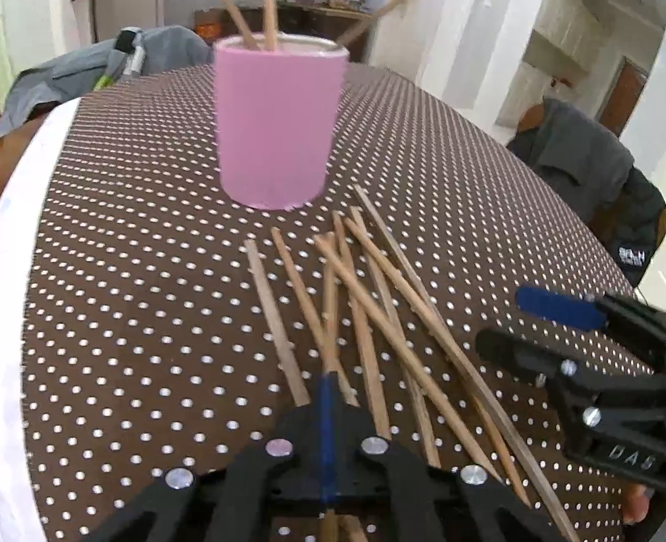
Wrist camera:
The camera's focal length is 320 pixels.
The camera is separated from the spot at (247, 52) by 5.3 inches.
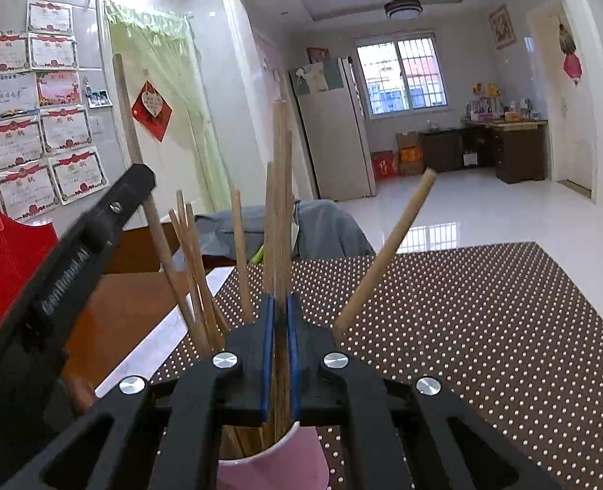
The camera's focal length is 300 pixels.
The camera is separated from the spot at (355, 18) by 137.7 inches.
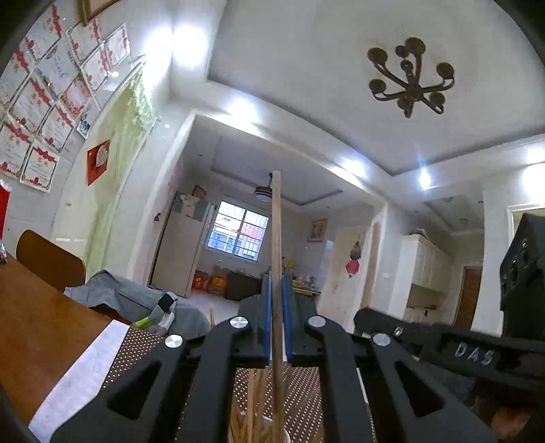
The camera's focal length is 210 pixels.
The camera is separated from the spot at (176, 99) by 79.8 inches.
